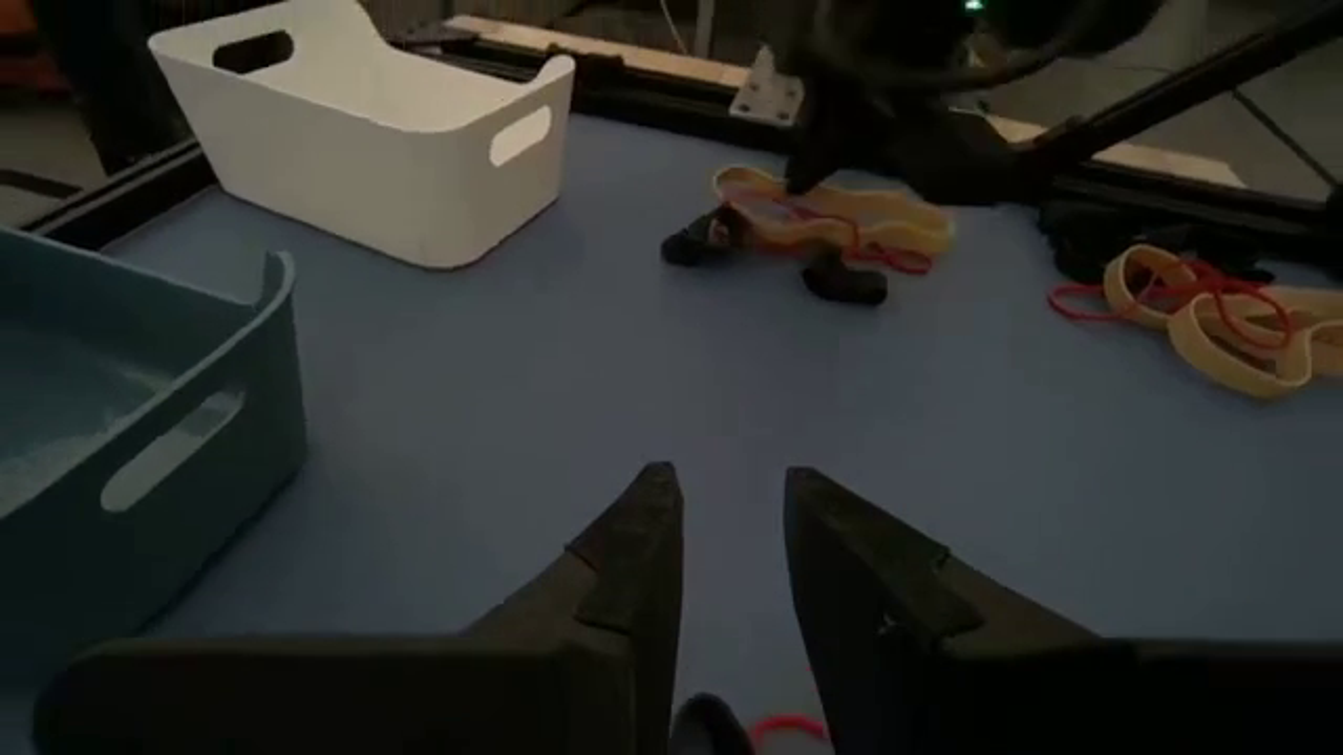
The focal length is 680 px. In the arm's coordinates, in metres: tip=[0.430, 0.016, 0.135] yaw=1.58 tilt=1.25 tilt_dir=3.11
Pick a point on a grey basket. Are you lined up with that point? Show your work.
Grey basket: pixel (118, 468)
Where the gripper would land if it went straight down: below the image
Gap right in the image ≈ -0.148 m
Gap up in the image ≈ 0.048 m
Image right, in the arm's axes = (cos(yaw), sin(yaw)) = (cos(1.58), sin(1.58)) = (-0.009, 1.000)
Image up, in the arm's axes = (-sin(yaw), cos(yaw)) = (-1.000, -0.009)
Move = gap right · image right + gap up · image up = -0.148 · (-0.009, 1.000) + 0.048 · (-1.000, -0.009) = (-0.047, -0.148) m
Goal = tip + move = (0.430, 0.016) + (-0.047, -0.148) = (0.383, -0.132) m
Length of the move = √((-0.047)² + (-0.148)²) = 0.155 m
Lined up (within 0.02 m)? 0.155 ≥ 0.02, so no
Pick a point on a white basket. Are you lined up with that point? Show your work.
White basket: pixel (393, 147)
Where the gripper would land if it went straight down: below the image
Gap right in the image ≈ -0.137 m
Gap up in the image ≈ 0.239 m
Image right, in the arm's axes = (cos(yaw), sin(yaw)) = (cos(1.58), sin(1.58)) = (-0.009, 1.000)
Image up, in the arm's axes = (-sin(yaw), cos(yaw)) = (-1.000, -0.009)
Move = gap right · image right + gap up · image up = -0.137 · (-0.009, 1.000) + 0.239 · (-1.000, -0.009) = (-0.238, -0.139) m
Goal = tip + move = (0.430, 0.016) + (-0.238, -0.139) = (0.192, -0.123) m
Length of the move = √((-0.238)² + (-0.139)²) = 0.276 m
Lined up (within 0.02 m)? 0.276 ≥ 0.02, so no
